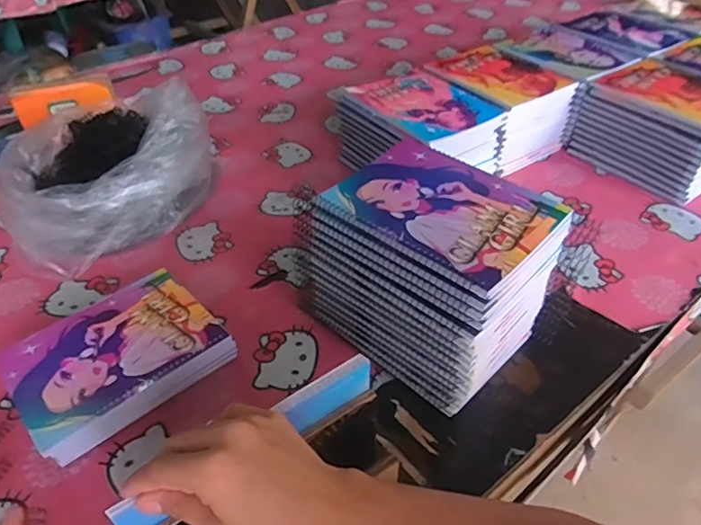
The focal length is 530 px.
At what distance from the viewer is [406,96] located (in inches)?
32.29

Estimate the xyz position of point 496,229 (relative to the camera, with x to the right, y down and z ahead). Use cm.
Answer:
(13.2, -3.0, 48.3)

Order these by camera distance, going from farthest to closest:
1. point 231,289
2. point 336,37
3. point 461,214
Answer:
point 336,37 → point 231,289 → point 461,214

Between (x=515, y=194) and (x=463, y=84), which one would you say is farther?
(x=463, y=84)

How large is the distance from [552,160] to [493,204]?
0.47 meters

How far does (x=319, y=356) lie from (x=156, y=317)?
7.29 inches

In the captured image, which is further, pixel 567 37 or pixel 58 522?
pixel 567 37

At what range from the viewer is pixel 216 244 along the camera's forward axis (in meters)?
0.75

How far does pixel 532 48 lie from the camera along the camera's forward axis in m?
0.96

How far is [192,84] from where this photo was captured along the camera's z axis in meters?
1.19

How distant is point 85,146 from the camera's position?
0.73 m

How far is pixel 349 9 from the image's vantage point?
5.083ft

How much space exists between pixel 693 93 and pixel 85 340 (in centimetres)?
90.8

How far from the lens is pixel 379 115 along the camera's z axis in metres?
0.78

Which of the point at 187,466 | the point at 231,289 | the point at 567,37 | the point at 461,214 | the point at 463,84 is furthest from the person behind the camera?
the point at 567,37

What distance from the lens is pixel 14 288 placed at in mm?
687

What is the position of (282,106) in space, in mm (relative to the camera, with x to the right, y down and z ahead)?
(-138, -314, 1061)

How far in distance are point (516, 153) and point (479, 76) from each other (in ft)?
0.45

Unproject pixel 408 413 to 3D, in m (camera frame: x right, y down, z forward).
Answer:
(0.059, 0.154, 0.541)

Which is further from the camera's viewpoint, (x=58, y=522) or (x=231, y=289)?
(x=231, y=289)

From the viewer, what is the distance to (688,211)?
802 millimetres

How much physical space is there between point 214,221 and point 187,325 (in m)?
0.26

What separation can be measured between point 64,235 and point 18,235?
62mm
